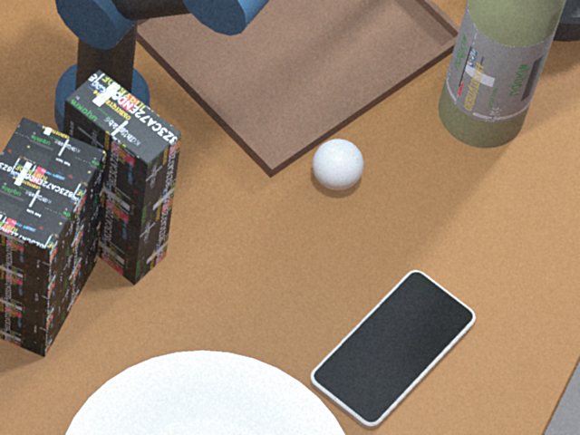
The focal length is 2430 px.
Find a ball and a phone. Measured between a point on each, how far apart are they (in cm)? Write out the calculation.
Ball: pixel (338, 164), depth ~ 201.9 cm
Phone: pixel (392, 349), depth ~ 196.9 cm
Offset across the image ~ 15.7 cm
Depth offset = 201.9 - 196.9 = 5.0 cm
Total distance = sqrt(offset across the image**2 + depth offset**2) = sqrt(15.7**2 + 5.0**2) = 16.5 cm
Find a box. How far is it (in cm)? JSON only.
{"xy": [46, 230], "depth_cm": 180.4}
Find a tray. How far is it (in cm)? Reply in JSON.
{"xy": [299, 67], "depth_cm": 211.1}
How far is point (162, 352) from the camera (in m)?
1.953
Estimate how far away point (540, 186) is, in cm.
207.7
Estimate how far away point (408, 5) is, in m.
2.159
